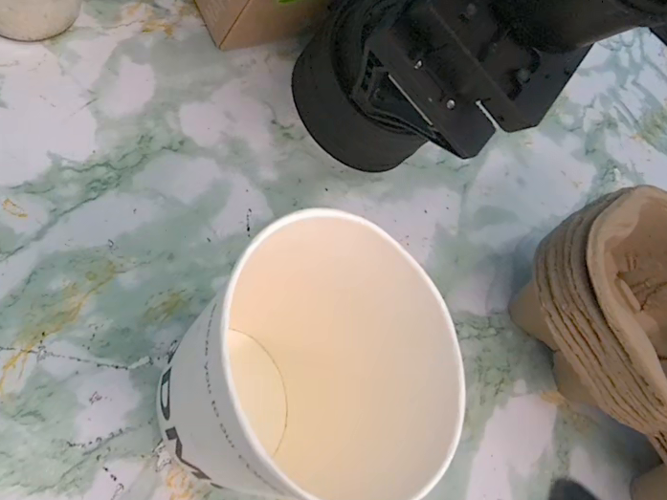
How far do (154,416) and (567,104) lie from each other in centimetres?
38.5

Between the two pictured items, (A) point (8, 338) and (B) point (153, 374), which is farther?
(B) point (153, 374)

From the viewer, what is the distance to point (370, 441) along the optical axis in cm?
25.5

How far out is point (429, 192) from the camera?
411 millimetres

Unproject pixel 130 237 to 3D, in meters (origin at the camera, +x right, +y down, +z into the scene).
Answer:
(-0.097, -0.007, 0.298)

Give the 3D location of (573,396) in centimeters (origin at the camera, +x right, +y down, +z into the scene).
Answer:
(12.7, 7.1, 40.1)

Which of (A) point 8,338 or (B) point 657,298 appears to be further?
(B) point 657,298

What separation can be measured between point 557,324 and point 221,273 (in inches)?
6.82

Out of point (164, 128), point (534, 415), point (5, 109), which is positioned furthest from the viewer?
point (534, 415)

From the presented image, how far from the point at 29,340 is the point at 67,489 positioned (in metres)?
0.06

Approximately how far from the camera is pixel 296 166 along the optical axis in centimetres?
36.3

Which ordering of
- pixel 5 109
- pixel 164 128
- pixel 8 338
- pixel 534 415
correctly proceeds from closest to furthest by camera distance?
pixel 8 338
pixel 5 109
pixel 164 128
pixel 534 415

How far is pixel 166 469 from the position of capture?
10.97 inches

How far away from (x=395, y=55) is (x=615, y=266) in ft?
0.68

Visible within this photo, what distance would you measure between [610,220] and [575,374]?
7.9 cm

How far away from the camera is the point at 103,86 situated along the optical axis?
0.31 meters

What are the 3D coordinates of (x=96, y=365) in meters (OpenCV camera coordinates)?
(-0.103, 0.046, 0.273)

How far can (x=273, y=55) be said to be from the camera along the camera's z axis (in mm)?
381

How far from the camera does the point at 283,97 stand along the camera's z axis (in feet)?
1.23

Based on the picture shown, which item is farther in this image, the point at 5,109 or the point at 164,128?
the point at 164,128

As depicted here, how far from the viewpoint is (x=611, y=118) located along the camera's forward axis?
540 millimetres

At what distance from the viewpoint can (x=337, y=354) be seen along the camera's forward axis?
27.7 cm

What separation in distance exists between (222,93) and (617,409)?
25.1 cm
